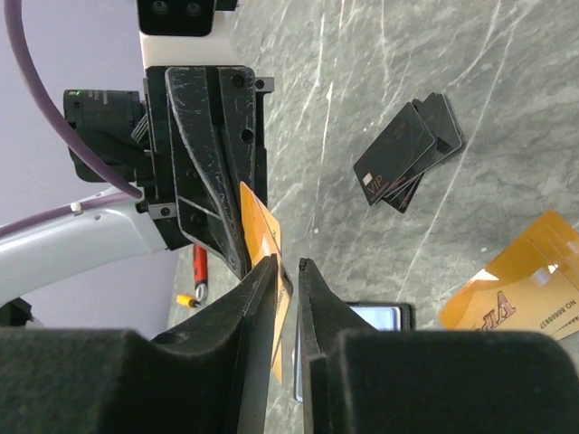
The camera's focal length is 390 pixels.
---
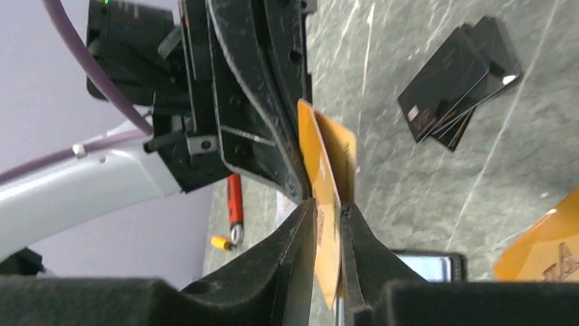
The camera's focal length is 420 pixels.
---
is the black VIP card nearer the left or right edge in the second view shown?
right

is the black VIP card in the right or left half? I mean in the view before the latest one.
right

